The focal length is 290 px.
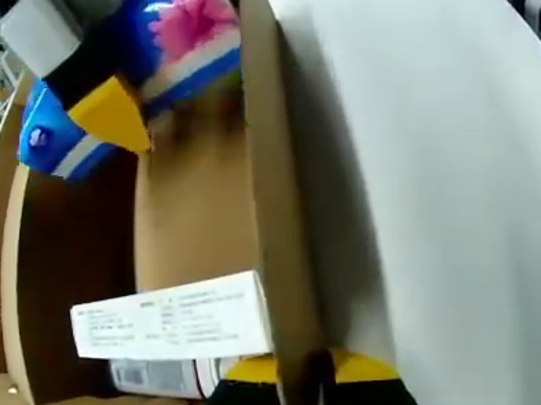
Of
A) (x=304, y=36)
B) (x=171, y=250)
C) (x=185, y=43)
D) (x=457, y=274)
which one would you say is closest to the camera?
(x=185, y=43)

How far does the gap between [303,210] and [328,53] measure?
12.9 cm

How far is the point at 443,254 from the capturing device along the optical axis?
137mm

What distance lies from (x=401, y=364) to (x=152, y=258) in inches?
6.73

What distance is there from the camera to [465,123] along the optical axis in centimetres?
15.4

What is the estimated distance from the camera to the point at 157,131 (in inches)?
8.86

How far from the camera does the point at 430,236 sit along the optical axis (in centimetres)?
14.2

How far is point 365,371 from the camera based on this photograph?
0.08 m

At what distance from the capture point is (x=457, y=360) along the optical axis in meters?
0.12

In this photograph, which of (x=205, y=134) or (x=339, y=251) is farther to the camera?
(x=205, y=134)

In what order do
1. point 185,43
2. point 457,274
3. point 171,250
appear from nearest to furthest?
point 185,43, point 457,274, point 171,250

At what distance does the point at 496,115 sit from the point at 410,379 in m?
0.18

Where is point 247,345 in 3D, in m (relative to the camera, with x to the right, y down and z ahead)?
(-0.009, 0.047, 0.090)

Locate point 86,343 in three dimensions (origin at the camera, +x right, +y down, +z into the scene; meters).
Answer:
(-0.096, 0.068, 0.114)

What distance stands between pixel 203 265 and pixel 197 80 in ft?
0.35

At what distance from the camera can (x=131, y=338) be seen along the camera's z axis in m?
0.10

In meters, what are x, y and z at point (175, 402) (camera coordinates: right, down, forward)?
(-0.055, 0.106, 0.125)

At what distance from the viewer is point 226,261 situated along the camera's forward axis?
17.1 centimetres

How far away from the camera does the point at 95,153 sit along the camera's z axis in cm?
14.7

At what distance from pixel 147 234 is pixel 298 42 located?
19.0 centimetres

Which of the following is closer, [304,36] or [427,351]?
[427,351]

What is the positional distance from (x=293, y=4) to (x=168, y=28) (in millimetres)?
189

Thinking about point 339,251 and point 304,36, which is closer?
point 339,251
